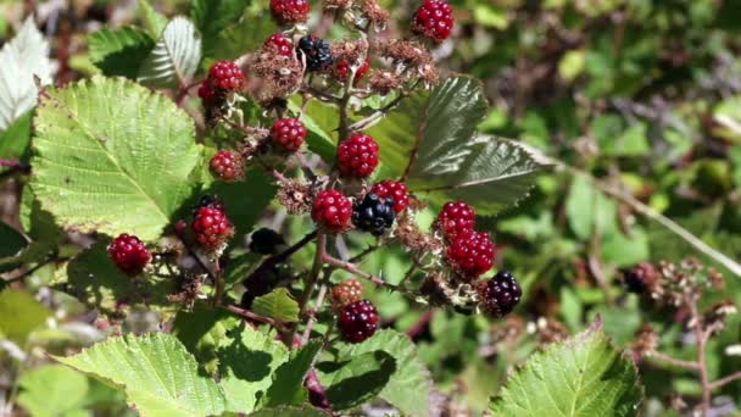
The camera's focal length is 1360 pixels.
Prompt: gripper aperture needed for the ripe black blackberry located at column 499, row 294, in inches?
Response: 0.6 in

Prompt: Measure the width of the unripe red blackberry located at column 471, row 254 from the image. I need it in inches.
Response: 0.6 in

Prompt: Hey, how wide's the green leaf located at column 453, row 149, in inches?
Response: 2.2 in

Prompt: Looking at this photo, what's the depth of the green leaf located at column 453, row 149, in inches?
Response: 19.4 in

